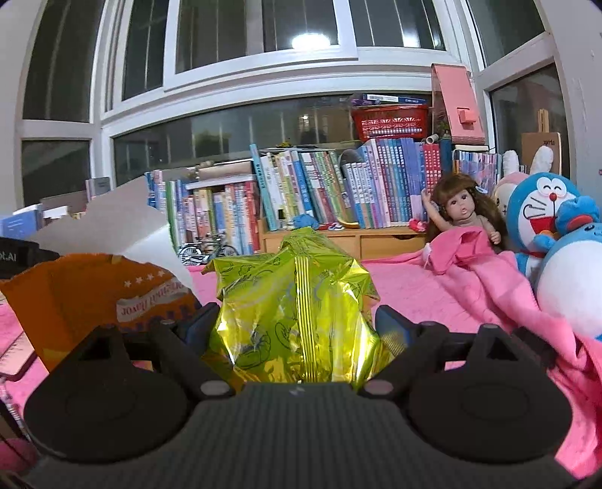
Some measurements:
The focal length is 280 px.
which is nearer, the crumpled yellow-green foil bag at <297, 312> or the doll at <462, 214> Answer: the crumpled yellow-green foil bag
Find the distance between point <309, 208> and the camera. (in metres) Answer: about 0.768 m
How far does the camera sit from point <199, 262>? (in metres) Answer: about 0.757 m
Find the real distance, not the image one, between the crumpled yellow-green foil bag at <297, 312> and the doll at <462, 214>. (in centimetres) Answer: about 54.9 cm
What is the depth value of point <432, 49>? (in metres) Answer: about 0.724 m
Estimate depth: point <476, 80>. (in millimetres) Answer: about 677 mm
